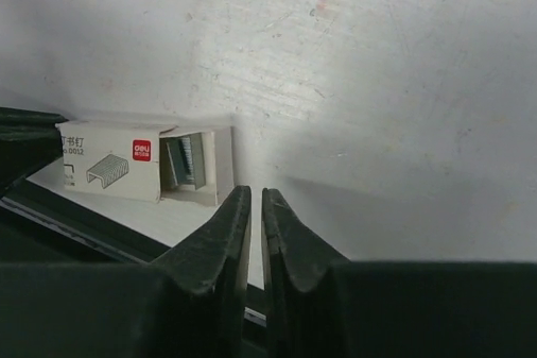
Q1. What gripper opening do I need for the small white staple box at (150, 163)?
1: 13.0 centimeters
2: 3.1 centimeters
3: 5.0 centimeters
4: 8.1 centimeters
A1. 2: 3.1 centimeters

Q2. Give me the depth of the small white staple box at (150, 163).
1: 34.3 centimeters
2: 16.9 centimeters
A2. 2: 16.9 centimeters

